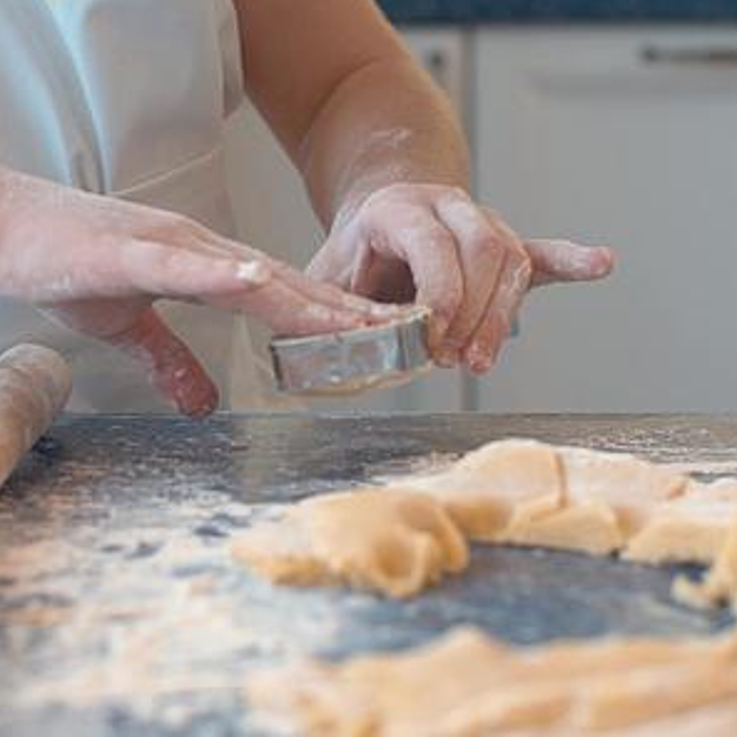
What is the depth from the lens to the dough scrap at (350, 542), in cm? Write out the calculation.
Edges: (237, 538), (467, 564)
Actual size across the line of sight ≈ 8.8 cm
Size in the image = √((467 - 237)² + (564 - 538)²) = 231 px
Focal length ≈ 1960 px
Distance = focal length · actual size / size in the image = 1960 · 8.8 / 231 = 74.7 cm
